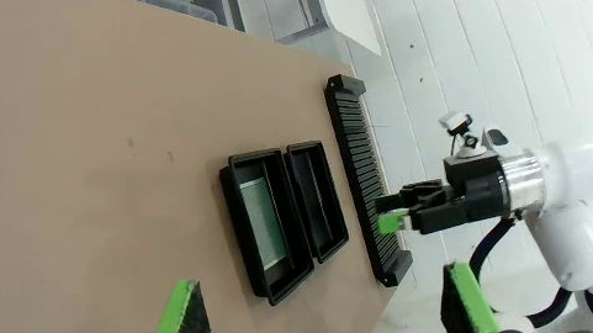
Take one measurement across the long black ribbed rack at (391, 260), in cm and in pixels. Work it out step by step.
Real size ≈ 46.6 cm
Opposite edges: (340, 75), (397, 283)
Apparent size = √((397 − 340)² + (283 − 75)²) = 216 px
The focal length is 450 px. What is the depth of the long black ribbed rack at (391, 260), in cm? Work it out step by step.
Depth = focal length × real size ÷ apparent size = 450 × 46.6 ÷ 216 = 97.1 cm
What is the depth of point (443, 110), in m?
2.010
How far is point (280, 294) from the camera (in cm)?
54.1
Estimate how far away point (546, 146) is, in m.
0.551
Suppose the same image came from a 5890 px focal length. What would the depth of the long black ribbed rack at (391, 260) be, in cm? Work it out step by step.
Depth = focal length × real size ÷ apparent size = 5890 × 46.6 ÷ 216 = 1270.7 cm
